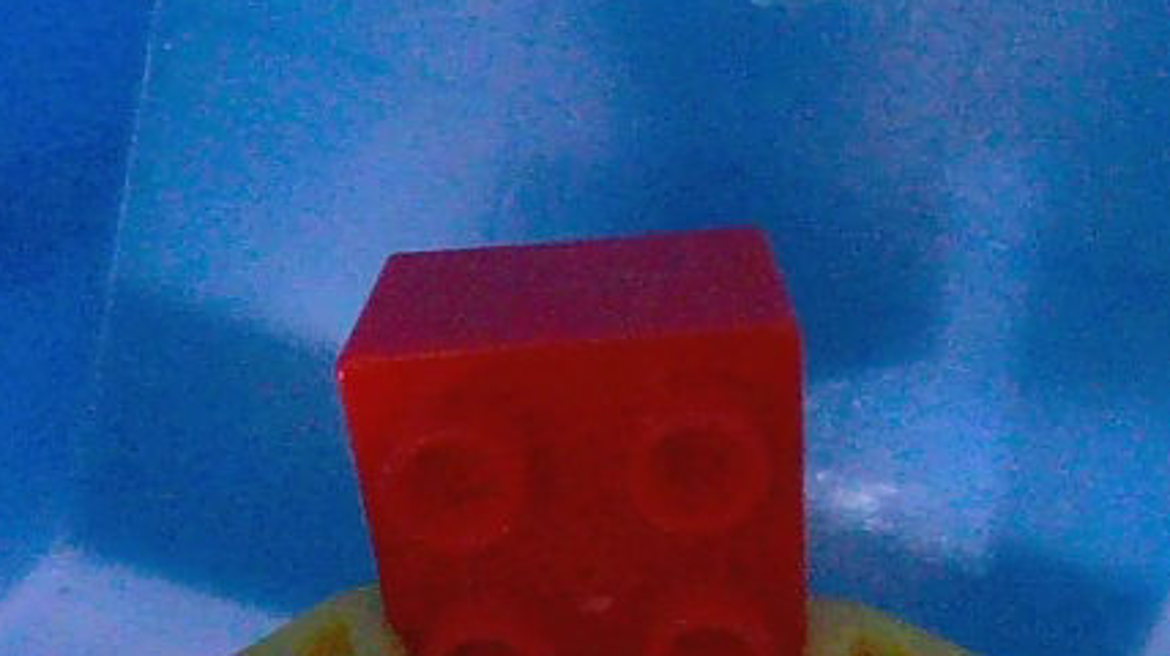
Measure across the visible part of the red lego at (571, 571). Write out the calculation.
Real size ≈ 3.1 cm
Opposite edges: (380, 576), (804, 565)
Apparent size = √((804 - 380)² + (576 - 565)²) = 424 px
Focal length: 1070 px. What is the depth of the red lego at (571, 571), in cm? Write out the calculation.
Depth = focal length · real size / apparent size = 1070 · 3.1 / 424 = 7.8 cm
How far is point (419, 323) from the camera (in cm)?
8.0
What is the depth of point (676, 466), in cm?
7.7
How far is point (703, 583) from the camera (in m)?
0.08
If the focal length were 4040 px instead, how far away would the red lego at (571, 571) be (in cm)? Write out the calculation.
Depth = focal length · real size / apparent size = 4040 · 3.1 / 424 = 29.5 cm
